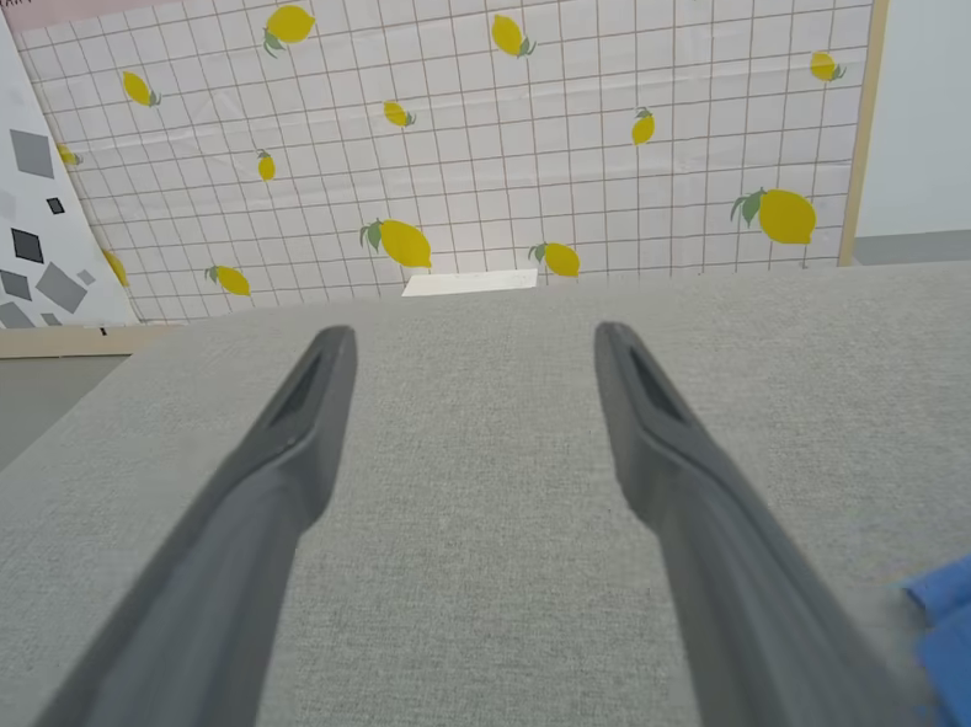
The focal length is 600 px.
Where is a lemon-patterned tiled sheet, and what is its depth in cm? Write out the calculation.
Pixel: (559, 105)
Opposite edges: (73, 173), (863, 77)
Span in the image = √((863 - 73)² + (173 - 77)²) = 796 px
True span ≈ 124.0 cm
Distance from the camera = focal length · true span / span in the image = 600 · 124.0 / 796 = 93.5 cm
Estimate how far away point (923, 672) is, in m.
0.18
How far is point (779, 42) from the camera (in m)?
0.78
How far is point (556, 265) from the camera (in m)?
0.98
